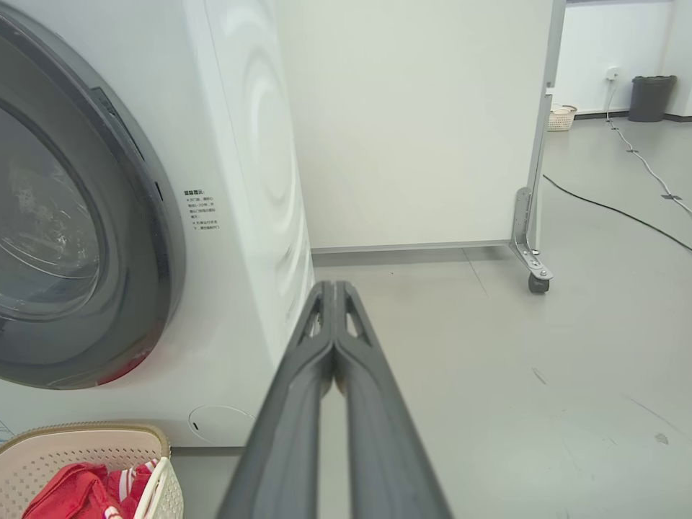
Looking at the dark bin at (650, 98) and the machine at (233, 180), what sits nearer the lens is the machine.
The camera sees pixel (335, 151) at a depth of 33 inches.
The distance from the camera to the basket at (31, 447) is 17 inches.
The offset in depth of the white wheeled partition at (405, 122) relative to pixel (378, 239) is -7 inches.
